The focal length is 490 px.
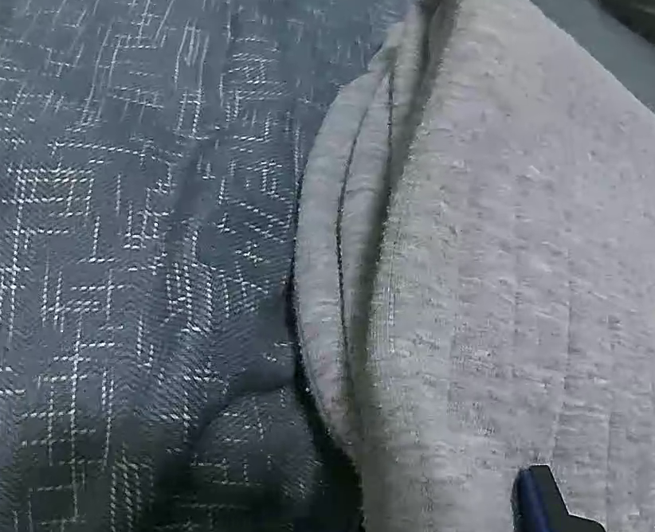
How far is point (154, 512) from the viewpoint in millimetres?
96

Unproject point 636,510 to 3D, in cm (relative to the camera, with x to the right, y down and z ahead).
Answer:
(8.5, 6.8, 10.6)

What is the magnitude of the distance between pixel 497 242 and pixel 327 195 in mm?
51

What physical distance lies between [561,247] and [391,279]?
0.181ft

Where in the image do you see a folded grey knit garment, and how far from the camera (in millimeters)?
[511, 248], 121 millimeters

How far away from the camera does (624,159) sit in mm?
156

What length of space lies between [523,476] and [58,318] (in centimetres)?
11.4

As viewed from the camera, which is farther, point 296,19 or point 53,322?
point 296,19

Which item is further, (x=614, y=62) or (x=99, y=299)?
(x=614, y=62)

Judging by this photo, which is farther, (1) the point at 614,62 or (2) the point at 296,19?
(1) the point at 614,62

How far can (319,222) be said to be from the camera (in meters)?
0.139

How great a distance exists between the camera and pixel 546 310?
119 millimetres

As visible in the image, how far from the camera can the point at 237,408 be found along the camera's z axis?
4.60 inches

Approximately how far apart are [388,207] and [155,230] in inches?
2.44

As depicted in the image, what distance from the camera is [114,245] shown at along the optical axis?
0.119 metres

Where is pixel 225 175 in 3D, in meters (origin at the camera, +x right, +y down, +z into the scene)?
(-0.030, -0.027, 0.142)

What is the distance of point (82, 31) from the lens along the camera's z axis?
0.463 feet

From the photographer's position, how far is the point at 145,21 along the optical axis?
0.514ft

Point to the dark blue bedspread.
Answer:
(8, 162)
